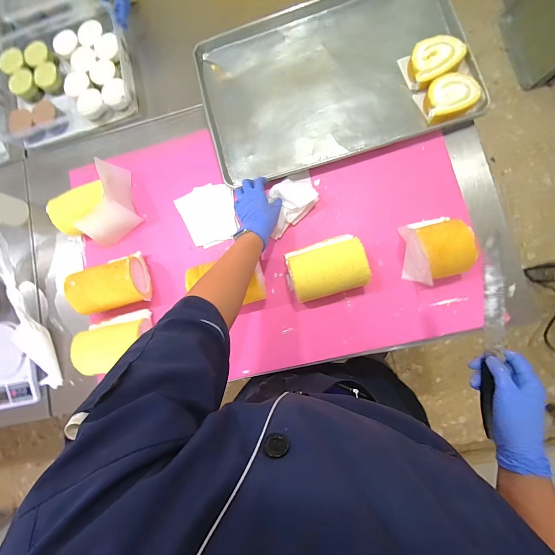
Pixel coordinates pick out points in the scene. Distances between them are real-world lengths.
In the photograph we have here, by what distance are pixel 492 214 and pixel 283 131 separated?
1.631 feet

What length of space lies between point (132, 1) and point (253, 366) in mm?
982

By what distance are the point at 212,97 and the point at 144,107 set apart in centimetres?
19.9

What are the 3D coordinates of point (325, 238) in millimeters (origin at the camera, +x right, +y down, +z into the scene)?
(108, -88, 648)

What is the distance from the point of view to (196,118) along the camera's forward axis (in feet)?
2.366

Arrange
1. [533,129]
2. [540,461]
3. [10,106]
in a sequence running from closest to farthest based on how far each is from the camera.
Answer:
[540,461], [10,106], [533,129]

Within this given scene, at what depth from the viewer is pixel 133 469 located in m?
0.177

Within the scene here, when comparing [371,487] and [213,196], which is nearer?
[371,487]

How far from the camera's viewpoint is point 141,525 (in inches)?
6.15

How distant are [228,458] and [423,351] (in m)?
1.258

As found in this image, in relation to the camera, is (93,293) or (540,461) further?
(93,293)

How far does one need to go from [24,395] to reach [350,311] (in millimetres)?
792

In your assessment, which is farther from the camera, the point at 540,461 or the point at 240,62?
the point at 240,62

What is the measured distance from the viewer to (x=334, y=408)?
0.283m

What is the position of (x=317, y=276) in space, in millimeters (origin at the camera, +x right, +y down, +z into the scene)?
(79, -2, 560)

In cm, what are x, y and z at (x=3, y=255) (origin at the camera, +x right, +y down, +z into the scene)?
(-62.9, -5.1, 65.6)

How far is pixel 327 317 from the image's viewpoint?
62.8 centimetres

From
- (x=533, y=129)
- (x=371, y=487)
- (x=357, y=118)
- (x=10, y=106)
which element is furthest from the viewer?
(x=533, y=129)

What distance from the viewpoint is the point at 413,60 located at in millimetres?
620

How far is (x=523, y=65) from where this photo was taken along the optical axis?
129.8 centimetres

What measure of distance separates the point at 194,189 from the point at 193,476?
620 mm

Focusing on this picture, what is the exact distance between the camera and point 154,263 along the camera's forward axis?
68.5cm

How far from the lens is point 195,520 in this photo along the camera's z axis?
17.0cm
